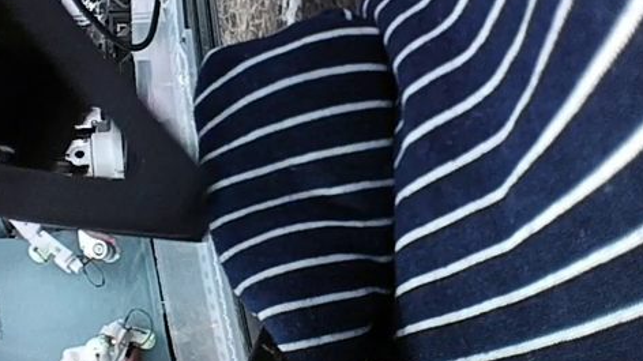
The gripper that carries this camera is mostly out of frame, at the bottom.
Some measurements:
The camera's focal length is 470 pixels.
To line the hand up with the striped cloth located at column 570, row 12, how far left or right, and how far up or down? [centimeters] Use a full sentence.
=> The move is 2.7 cm to the right and 7.8 cm up.
